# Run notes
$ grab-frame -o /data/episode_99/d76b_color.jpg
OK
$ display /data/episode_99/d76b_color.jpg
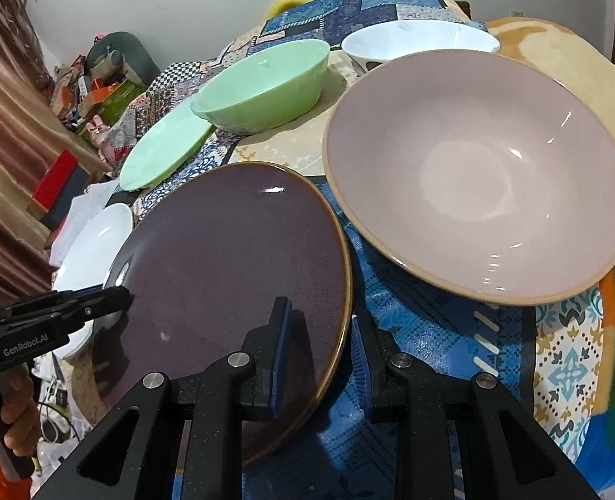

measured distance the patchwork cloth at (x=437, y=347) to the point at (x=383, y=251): 5.0 centimetres
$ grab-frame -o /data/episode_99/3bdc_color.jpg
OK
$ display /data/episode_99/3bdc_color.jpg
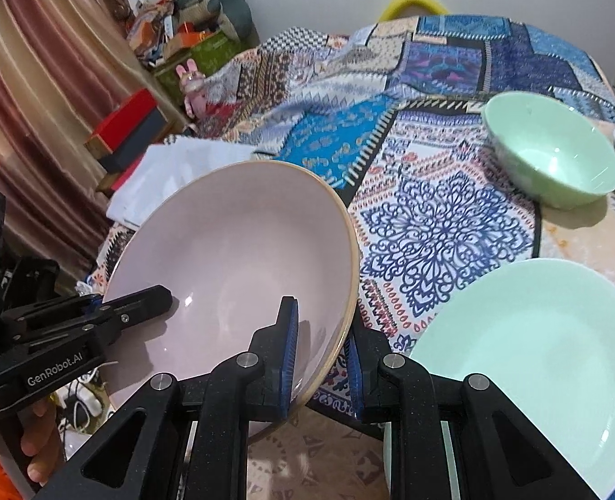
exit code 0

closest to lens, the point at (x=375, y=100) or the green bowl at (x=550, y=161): the green bowl at (x=550, y=161)
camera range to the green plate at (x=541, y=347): 11.9 centimetres
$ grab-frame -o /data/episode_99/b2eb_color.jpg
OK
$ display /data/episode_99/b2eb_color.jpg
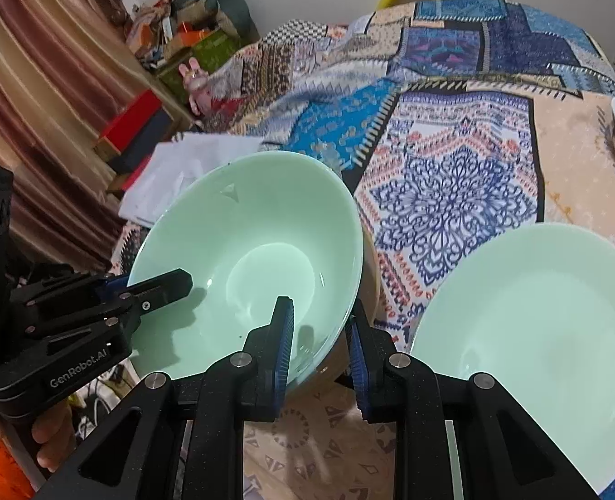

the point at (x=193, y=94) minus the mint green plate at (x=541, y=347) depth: 70.2 centimetres
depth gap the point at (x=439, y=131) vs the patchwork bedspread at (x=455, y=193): 4.4 centimetres
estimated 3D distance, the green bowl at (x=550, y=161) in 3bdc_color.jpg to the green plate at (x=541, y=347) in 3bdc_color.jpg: 19.3 centimetres
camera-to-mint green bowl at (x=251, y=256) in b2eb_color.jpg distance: 17.5 centimetres
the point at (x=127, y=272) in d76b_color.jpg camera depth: 19.0 centimetres
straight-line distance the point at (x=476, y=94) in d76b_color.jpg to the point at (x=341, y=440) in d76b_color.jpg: 19.8 centimetres
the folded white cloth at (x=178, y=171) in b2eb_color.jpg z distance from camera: 64.3 centimetres
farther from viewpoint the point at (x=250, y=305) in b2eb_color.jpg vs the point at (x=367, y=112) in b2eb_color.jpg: the point at (x=367, y=112) in b2eb_color.jpg
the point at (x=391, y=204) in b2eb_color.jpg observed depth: 23.0 centimetres
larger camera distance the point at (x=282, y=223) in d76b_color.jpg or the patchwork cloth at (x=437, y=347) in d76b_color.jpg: the point at (x=282, y=223) in d76b_color.jpg
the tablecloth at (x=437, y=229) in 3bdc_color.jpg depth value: 20.5 centimetres
